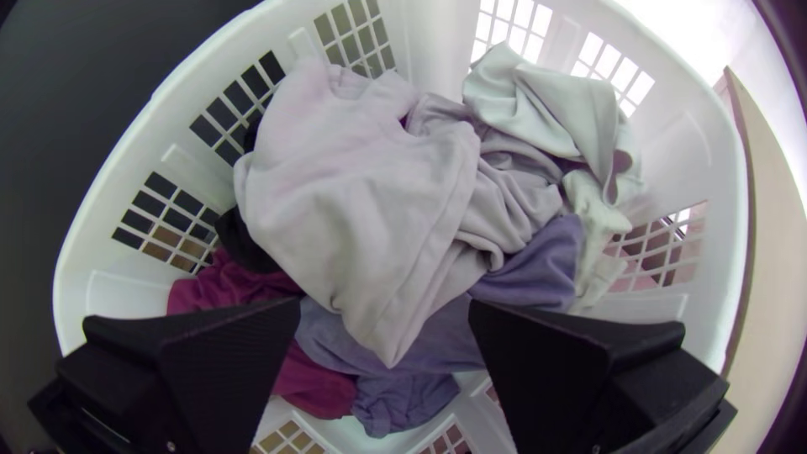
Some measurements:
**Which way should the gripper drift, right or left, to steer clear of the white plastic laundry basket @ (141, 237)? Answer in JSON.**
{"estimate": "right"}

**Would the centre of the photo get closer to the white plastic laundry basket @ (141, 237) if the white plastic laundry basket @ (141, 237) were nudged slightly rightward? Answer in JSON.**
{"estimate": "yes"}

